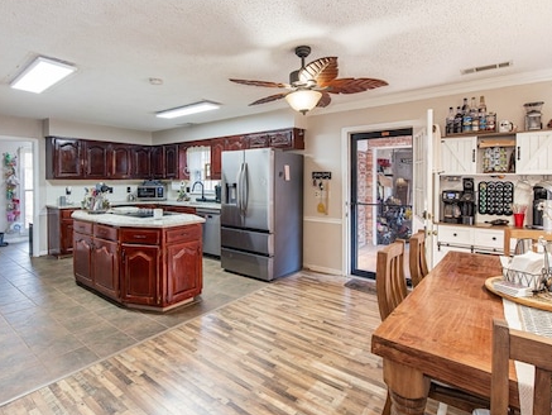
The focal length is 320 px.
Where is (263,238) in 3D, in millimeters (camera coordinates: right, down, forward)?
(-192, 398, 4399)

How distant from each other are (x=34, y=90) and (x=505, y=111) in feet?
17.4

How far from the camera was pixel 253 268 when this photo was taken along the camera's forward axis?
177 inches

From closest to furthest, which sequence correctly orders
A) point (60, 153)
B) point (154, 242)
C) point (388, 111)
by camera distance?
point (154, 242)
point (388, 111)
point (60, 153)

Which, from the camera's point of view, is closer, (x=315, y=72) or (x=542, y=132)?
(x=315, y=72)

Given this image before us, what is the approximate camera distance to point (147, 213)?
13.0ft

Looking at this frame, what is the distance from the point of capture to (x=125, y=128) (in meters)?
6.44

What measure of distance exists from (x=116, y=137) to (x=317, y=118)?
13.8ft

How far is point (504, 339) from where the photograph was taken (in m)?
0.77

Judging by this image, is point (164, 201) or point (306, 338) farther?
point (164, 201)

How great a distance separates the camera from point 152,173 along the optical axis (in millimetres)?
6963

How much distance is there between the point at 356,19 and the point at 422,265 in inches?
67.7

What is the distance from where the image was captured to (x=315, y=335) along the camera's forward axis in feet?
9.53

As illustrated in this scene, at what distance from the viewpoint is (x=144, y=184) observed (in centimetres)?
685

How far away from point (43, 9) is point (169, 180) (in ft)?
16.9

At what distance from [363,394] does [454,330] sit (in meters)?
1.14

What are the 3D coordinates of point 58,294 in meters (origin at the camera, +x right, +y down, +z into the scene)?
(-2.57, 1.00, 3.72)

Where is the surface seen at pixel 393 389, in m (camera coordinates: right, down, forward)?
(0.40, 0.62, 1.20)

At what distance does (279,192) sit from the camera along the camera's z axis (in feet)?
14.4

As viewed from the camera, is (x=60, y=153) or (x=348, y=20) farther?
(x=60, y=153)

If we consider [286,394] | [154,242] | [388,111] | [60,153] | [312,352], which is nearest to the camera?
[286,394]

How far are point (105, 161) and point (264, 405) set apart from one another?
5.64 meters

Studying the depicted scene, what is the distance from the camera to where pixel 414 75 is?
11.0ft
